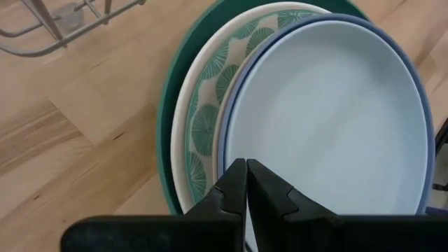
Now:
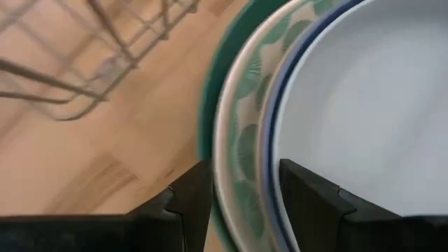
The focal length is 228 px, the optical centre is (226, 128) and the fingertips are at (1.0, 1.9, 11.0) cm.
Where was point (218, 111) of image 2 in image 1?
[182, 85]
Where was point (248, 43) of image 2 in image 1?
[220, 33]
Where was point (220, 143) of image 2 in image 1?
[180, 115]
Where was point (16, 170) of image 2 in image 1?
out of view
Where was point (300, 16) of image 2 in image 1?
[266, 23]
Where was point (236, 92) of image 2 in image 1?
[202, 72]
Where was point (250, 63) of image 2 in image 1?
[218, 50]
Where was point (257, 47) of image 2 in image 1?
[227, 39]
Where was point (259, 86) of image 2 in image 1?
[221, 72]
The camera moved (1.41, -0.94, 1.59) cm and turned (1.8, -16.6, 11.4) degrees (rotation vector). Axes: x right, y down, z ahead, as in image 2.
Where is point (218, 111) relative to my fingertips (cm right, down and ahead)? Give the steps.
Same point in image 1: (182, 85)
Lens distortion: small
With the camera's turn undone = (182, 85) rotated by (-1.8, 16.6, -11.4) degrees = (242, 96)
Shift in x = 242 − 218 = 24 px
Pixels from centre = 242 − 226 = 16 px
Depth = (focal length × move right − pixels from centre × move ahead) / shift = (228 × 1.41 − 16 × 1.59) / 24 = (321.48 − 25.44) / 24 = 296.04 / 24 = 12.3 cm
Right of the camera = (x − centre x) × depth / focal length = (218 − 226) × 12.3 / 228 = -0.4 cm
Down from the camera = (y − centre y) × depth / focal length = (111 − 128) × 12.3 / 228 = -0.9 cm
Offset = (right, down, depth) − fingertips = (-0.4, -0.9, 12.3) − (1.0, 1.9, 11.0) = (-1.4, -2.8, 1.3) cm
Between the fingers? no
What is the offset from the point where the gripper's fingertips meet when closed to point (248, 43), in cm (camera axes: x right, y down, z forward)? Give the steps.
Same point in image 1: (220, 33)
Lens distortion: small
With the camera's turn undone = (220, 33) rotated by (-1.8, 16.6, -11.4) degrees = (268, 36)
Shift in x = 268 − 248 = 20 px
Pixels from centre = 268 − 226 = 42 px
Depth = (focal length × move right − pixels from centre × move ahead) / shift = (228 × 1.41 − 42 × 1.59) / 20 = (321.48 − 66.78) / 20 = 254.7 / 20 = 12.7 cm
Right of the camera = (x − centre x) × depth / focal length = (248 − 226) × 12.7 / 228 = 1.2 cm
Down from the camera = (y − centre y) × depth / focal length = (43 − 128) × 12.7 / 228 = -4.7 cm
Offset = (right, down, depth) − fingertips = (1.2, -4.7, 12.7) − (1.0, 1.9, 11.0) = (0.2, -6.6, 1.7) cm
Between the fingers? no
